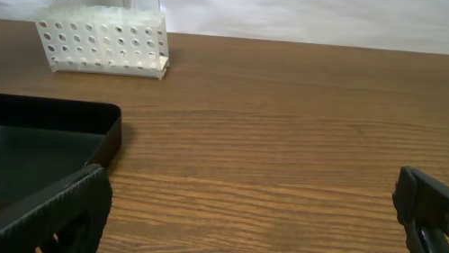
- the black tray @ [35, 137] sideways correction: Left by 25.5 cm.
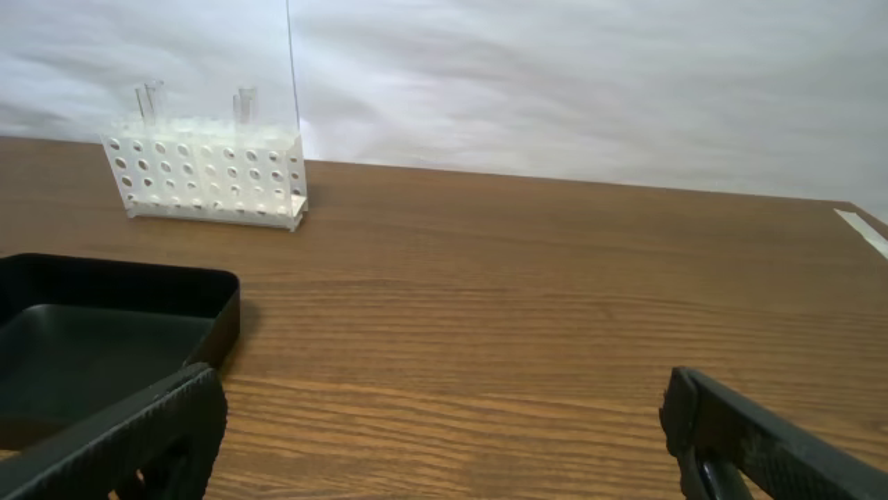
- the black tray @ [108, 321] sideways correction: Left by 25.5 cm.
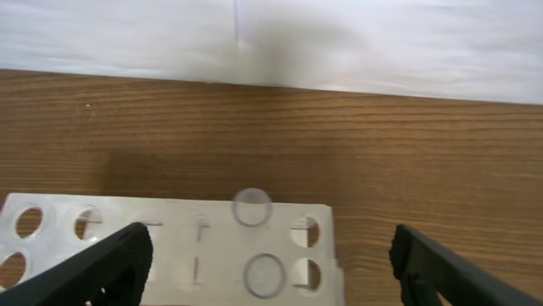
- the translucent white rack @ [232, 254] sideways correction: Left by 2.1 cm.
